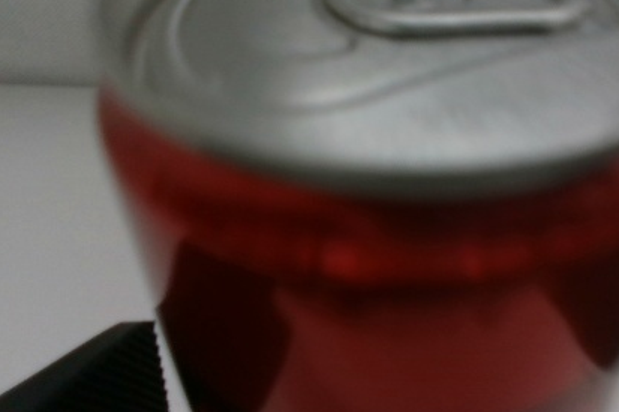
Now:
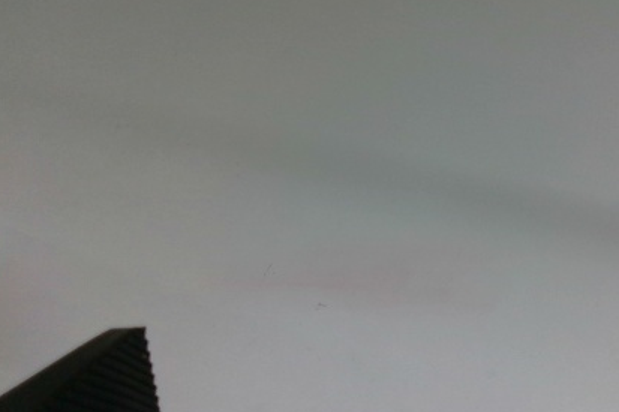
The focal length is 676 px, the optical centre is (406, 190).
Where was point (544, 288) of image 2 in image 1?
out of view
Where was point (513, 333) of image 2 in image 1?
out of view
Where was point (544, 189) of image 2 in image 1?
out of view
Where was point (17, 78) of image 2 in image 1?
out of view
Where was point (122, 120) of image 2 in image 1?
out of view
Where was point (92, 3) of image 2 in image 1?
out of view
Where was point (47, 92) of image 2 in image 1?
out of view
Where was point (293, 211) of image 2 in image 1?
out of view
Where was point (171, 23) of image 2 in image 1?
out of view
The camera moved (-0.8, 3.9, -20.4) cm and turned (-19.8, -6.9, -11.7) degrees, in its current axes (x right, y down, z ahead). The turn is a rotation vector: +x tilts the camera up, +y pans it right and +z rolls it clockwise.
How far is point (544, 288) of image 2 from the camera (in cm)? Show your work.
Same point in image 1: out of view, so can't triangulate
Depth ~ 35.2 cm
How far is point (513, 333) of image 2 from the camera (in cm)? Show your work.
Same point in image 1: out of view, so can't triangulate
Depth ~ 34.0 cm
